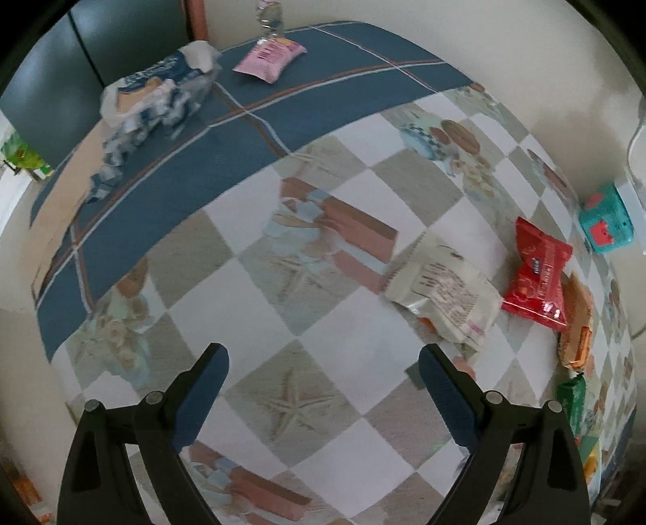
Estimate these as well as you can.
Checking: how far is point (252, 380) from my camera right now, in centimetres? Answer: 14.0 cm
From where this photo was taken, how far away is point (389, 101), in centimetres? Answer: 21.1 cm
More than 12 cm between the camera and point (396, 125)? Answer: Yes
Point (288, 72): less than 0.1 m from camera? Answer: No
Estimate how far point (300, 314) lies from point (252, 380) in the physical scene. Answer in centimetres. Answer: 5.1 cm
